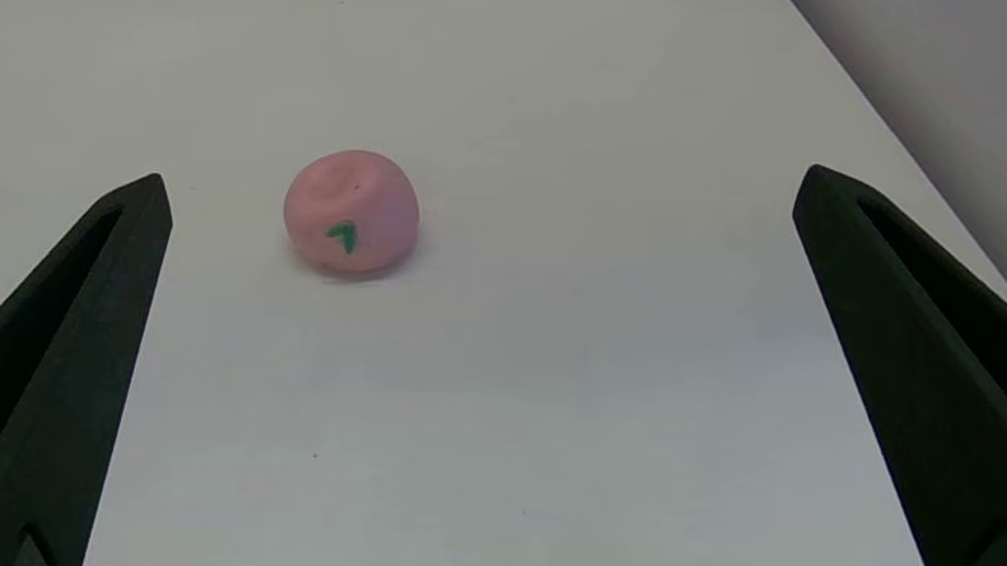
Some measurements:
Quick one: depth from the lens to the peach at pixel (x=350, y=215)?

Depth: 35.0 centimetres.

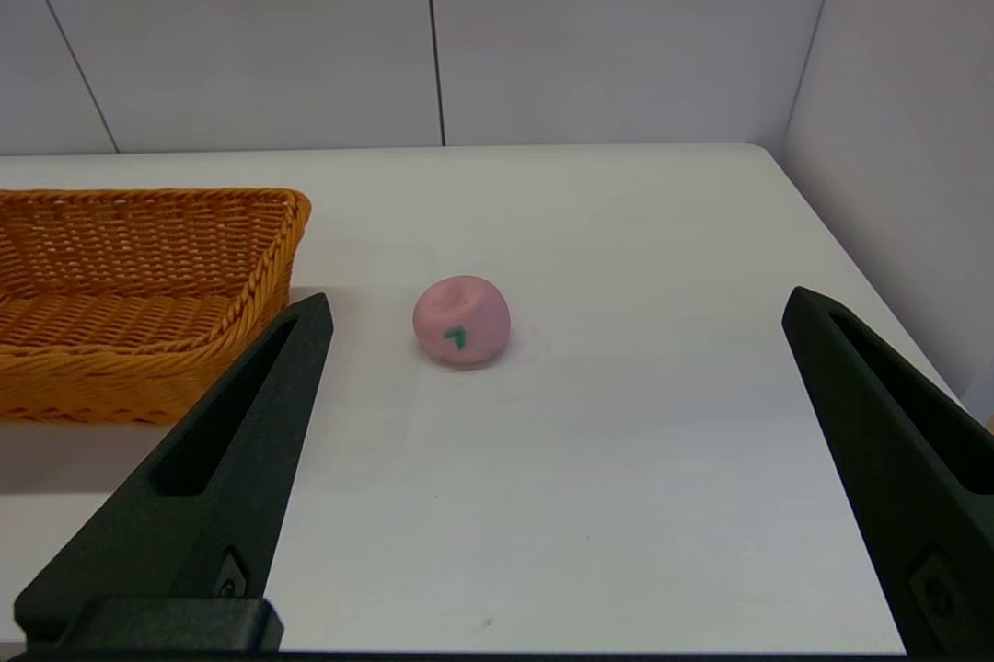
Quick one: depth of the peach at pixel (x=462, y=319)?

Depth: 35.0 centimetres.

